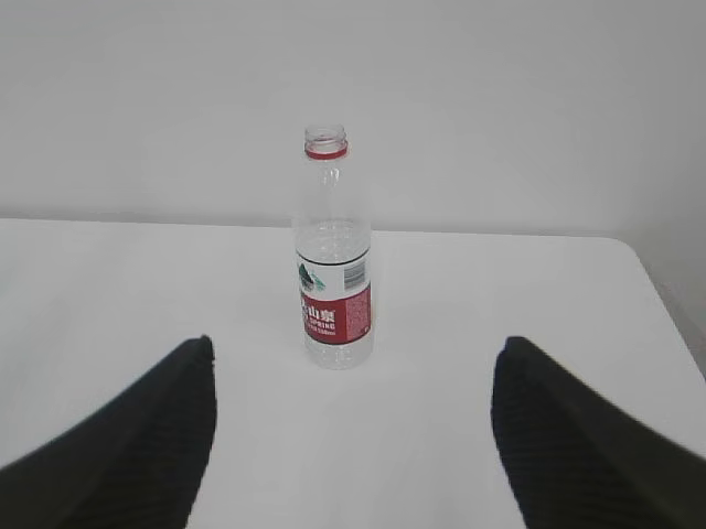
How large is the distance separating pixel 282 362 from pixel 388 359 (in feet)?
0.321

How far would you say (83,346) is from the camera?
52.2 centimetres

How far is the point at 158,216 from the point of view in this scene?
73.8cm

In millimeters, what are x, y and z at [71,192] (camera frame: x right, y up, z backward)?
(-380, 70, -729)

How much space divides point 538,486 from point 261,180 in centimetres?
61.9

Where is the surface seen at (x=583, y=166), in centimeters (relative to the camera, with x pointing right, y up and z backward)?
(25.9, 8.9, -62.1)

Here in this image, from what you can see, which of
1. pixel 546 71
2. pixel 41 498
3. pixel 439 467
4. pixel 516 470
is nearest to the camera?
pixel 41 498

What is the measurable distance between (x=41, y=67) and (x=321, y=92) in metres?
0.324

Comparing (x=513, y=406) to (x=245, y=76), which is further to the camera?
(x=245, y=76)

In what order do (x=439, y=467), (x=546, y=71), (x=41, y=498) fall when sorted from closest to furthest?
(x=41, y=498), (x=439, y=467), (x=546, y=71)

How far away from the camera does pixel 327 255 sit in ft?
1.356

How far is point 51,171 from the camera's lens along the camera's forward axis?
710 millimetres

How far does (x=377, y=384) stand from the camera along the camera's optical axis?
47.6cm

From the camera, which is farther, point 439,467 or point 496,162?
point 496,162

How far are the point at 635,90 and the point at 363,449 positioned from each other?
0.448 metres

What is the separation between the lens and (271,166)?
2.194 ft

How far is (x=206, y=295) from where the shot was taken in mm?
583

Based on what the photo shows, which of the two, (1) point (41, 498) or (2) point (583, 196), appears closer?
(1) point (41, 498)

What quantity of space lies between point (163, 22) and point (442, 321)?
1.399 ft

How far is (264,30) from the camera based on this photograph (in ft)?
1.862

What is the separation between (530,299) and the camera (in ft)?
1.846

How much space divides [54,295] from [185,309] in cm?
14.9

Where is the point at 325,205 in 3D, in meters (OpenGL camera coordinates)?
(-0.022, 0.029, -0.402)
